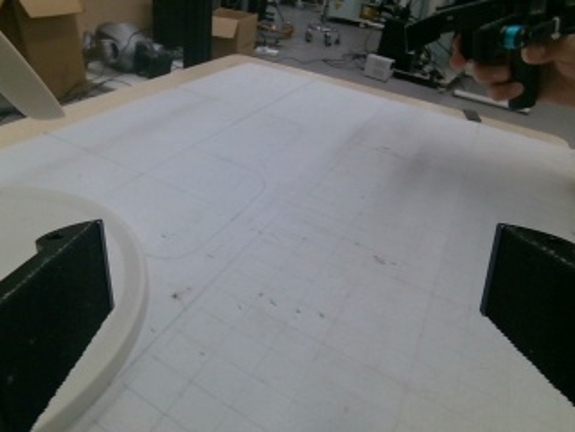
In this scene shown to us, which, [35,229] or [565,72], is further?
[565,72]

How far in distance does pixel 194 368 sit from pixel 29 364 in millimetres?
148

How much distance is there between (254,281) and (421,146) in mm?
309

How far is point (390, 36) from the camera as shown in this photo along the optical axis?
3157mm

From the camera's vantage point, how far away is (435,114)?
58.1 centimetres

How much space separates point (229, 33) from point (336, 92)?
2.149 m

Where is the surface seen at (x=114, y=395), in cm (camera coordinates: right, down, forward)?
(-8.2, 8.5, 17.8)

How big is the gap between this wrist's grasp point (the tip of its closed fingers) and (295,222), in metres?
0.199

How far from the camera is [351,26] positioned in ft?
13.949

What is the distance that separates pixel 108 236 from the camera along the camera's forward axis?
25.0 cm

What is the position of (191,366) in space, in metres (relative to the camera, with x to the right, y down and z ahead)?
(-0.050, 0.077, 0.197)

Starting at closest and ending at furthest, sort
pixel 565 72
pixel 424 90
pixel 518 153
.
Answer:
pixel 565 72 < pixel 518 153 < pixel 424 90

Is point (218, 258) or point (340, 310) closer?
point (340, 310)

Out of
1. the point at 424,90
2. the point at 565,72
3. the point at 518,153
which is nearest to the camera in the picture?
the point at 565,72

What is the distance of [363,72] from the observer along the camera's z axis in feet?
10.655

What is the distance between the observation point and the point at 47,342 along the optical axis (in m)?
0.063

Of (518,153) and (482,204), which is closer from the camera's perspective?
(482,204)

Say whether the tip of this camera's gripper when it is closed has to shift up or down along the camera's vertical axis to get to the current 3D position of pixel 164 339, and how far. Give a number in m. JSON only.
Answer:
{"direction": "down", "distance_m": 0.059}

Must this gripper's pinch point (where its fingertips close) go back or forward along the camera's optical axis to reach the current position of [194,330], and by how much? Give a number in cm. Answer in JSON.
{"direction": "forward", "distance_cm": 10.1}

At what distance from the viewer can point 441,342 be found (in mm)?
236

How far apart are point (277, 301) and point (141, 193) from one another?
0.499ft

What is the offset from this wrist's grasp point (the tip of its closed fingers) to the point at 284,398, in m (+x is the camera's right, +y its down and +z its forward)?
(-0.002, 0.082, 0.078)

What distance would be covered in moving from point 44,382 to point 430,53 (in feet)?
11.902

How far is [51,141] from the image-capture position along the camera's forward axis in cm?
35.9

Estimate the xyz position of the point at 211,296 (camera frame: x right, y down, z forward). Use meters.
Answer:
(-0.047, 0.049, 0.237)

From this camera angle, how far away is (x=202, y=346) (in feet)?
0.679

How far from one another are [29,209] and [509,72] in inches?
16.13
